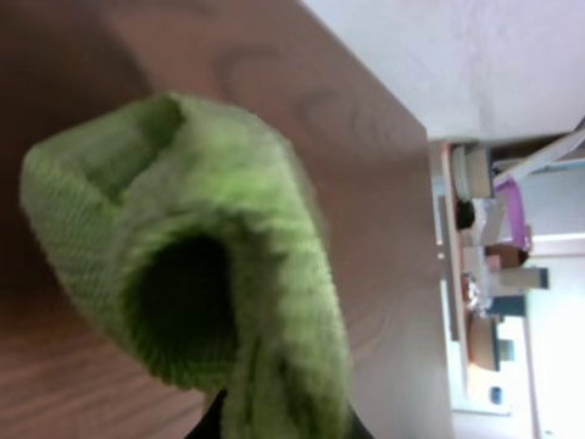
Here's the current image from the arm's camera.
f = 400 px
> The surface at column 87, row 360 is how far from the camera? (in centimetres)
about 14.9 centimetres
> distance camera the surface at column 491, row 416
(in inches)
about 119.4 inches
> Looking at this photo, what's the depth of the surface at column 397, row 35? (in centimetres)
about 51.0 centimetres
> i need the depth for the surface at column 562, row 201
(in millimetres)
about 2475 millimetres
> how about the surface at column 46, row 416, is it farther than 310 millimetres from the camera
no
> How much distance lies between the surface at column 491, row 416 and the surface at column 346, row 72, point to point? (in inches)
about 133.7 inches
